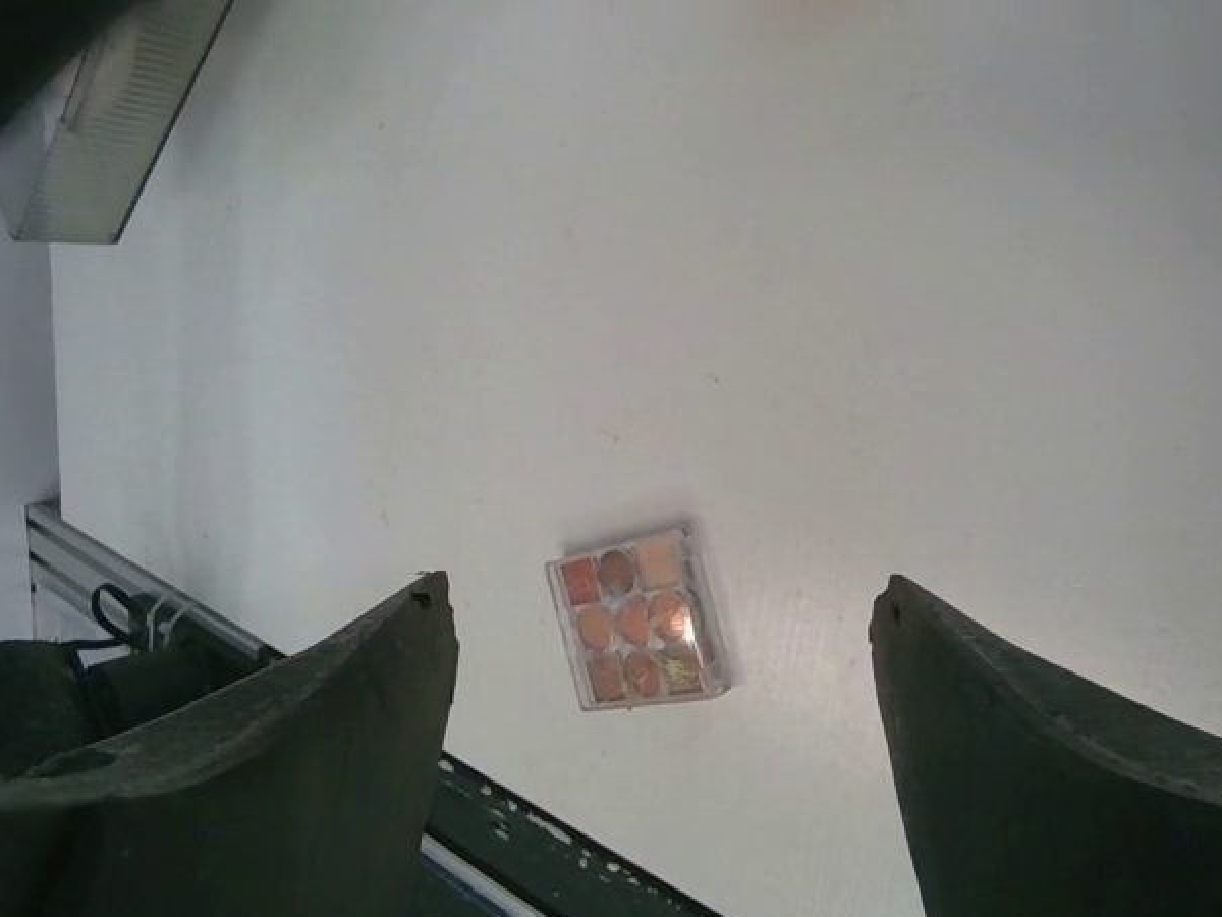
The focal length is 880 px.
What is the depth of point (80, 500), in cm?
68.3
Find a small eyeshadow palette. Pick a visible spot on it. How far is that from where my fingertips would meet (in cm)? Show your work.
Where the fingertips would meet: at (664, 589), depth ≈ 14.9 cm
Small eyeshadow palette: at (644, 651), depth ≈ 35.0 cm
Ahead = object depth - fingertip depth = 35.0 - 14.9 = 20.1 cm
Right of the fingertips ≈ -1.0 cm
Down from the fingertips ≈ 4.7 cm
Straight-line distance = √(ahead² + right² + down²) = √(20.1² + (-1.0)² + 4.7²) = 20.7 cm
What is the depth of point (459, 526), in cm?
41.7
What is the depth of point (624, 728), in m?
0.369
